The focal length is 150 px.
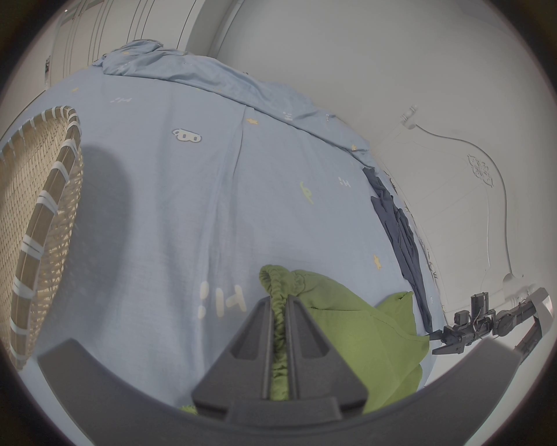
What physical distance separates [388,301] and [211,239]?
32.1cm

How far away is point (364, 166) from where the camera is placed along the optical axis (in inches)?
26.39

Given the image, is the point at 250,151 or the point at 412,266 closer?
the point at 250,151

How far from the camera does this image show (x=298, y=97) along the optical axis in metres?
0.533

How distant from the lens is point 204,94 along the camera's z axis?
12.08 inches

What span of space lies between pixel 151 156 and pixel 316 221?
27.1 centimetres

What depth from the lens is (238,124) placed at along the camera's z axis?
0.968ft

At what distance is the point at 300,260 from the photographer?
195 millimetres

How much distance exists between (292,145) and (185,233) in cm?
33.5

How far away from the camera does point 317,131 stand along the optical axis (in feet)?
1.645

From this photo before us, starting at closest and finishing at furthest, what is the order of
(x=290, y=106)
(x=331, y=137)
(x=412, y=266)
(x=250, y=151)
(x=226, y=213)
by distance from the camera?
1. (x=226, y=213)
2. (x=250, y=151)
3. (x=412, y=266)
4. (x=290, y=106)
5. (x=331, y=137)

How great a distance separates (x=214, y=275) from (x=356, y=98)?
1.812 metres

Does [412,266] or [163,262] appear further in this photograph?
[412,266]

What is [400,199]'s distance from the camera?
797 millimetres

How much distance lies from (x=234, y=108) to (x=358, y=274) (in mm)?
481

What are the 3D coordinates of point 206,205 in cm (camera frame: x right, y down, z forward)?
(-8.5, -2.0, 16.5)

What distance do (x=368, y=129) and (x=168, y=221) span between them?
1696mm

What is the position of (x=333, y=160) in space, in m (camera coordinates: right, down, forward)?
(0.183, -0.209, 0.466)

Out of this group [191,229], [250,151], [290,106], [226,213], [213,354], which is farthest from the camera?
[290,106]

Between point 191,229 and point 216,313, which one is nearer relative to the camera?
point 216,313

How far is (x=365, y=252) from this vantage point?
28.7 centimetres

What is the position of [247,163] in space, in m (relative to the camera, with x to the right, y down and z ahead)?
(-0.053, -0.100, 0.240)

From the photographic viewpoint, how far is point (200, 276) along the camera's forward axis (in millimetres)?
126
